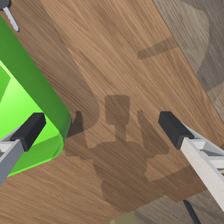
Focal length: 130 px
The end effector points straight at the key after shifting 10.7 centimeters to the left and 8.7 centimeters up.
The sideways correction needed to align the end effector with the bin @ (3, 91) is 14.0 centimeters to the left.
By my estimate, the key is 13.8 centimeters from the camera.
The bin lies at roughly 18.5 centimeters from the camera.
